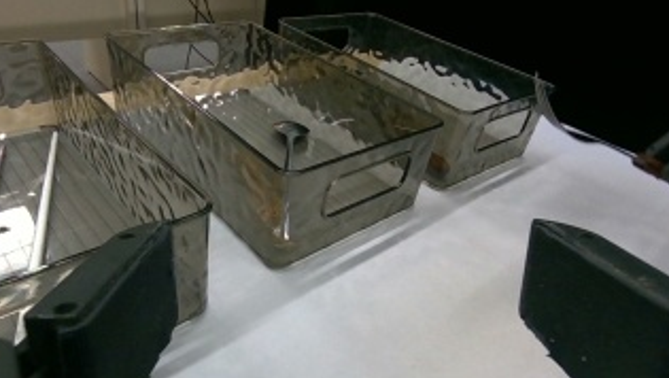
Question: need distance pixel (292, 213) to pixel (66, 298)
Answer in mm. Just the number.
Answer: 212

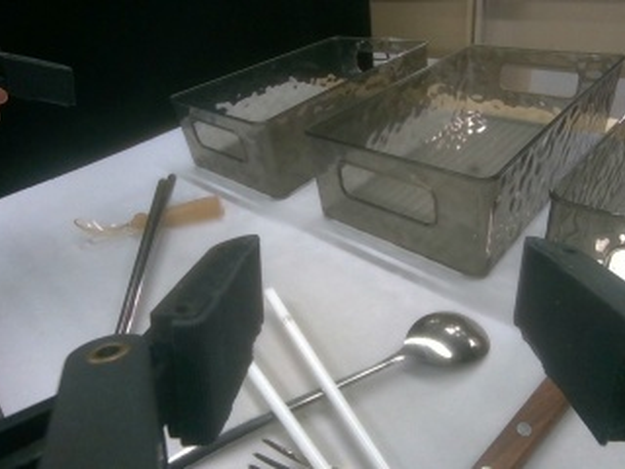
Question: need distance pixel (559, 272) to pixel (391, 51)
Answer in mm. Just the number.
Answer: 509

